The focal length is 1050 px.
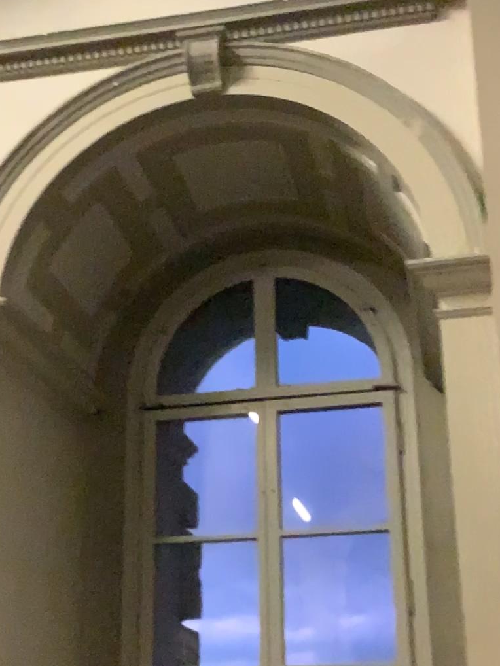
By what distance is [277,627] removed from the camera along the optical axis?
454cm

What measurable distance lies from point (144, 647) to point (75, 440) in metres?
0.98

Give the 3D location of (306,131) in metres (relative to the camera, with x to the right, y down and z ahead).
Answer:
(0.23, -0.81, 4.31)

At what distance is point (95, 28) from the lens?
457 centimetres

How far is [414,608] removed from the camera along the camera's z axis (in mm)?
4443

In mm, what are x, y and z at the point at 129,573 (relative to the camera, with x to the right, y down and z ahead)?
(-550, 1098, 4717)

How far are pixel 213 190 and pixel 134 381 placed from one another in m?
0.96

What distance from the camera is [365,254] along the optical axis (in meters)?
4.92

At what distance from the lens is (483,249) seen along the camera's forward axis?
3716 mm

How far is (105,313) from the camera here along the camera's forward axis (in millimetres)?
4996

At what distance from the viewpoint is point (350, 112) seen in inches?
162

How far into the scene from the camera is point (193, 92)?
4.29 meters

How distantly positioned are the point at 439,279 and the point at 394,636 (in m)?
1.57

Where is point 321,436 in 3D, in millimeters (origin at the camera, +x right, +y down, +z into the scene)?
(331, 478, 4842)

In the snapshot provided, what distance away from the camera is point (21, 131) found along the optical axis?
14.6 feet
